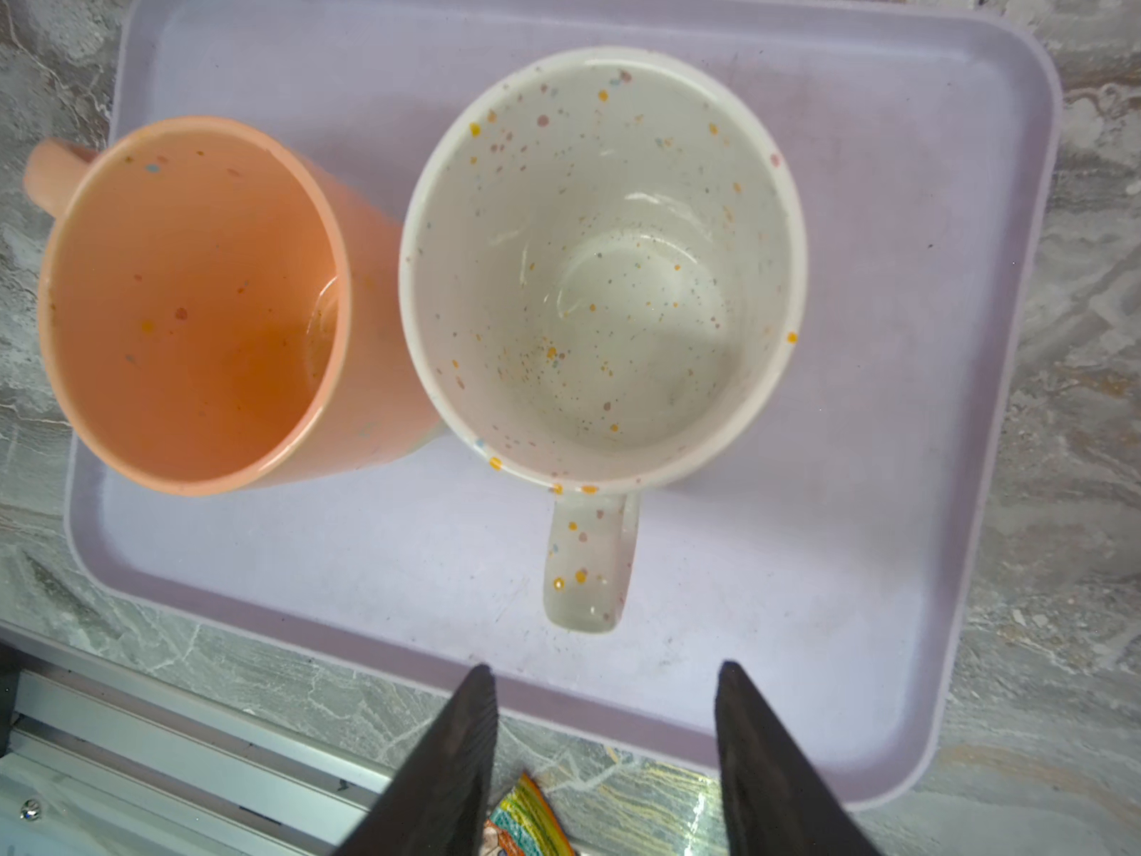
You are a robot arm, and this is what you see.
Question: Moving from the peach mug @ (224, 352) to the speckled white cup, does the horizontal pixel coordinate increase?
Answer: yes

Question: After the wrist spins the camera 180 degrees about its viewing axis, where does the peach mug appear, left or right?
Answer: right

